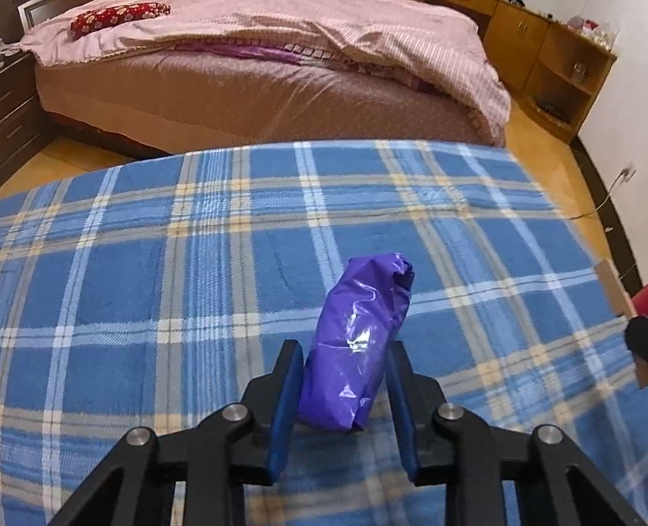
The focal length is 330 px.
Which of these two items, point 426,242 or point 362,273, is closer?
point 362,273

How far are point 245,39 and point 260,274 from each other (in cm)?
78.2

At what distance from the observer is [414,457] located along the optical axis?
66mm

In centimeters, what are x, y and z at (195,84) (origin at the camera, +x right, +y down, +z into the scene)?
(-34.3, -46.4, 73.4)

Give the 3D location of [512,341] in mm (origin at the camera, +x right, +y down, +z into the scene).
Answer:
(103, 43, 158)

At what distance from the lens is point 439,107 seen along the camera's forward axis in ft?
1.98

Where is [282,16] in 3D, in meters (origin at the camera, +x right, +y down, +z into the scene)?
(-0.118, -0.628, 0.671)

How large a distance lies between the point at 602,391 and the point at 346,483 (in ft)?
0.53

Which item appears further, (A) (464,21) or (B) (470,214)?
(A) (464,21)

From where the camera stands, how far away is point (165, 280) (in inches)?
6.40

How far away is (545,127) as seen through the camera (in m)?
1.84

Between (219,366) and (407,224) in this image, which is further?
(407,224)

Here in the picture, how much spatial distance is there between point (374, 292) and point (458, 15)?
2.01 meters

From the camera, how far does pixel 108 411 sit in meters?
0.12

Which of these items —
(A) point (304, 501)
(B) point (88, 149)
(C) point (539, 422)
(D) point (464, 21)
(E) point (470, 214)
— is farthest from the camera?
(D) point (464, 21)

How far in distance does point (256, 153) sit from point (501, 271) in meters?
0.19

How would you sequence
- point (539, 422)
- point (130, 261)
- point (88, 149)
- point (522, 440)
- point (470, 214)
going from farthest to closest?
point (88, 149) → point (470, 214) → point (130, 261) → point (539, 422) → point (522, 440)

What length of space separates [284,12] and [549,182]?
4.762 feet

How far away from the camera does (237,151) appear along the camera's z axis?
23.9 centimetres

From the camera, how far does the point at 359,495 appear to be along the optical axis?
0.11 meters

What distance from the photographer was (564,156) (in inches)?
64.54

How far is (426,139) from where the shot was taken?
65.3 centimetres

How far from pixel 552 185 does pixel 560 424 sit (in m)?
1.68
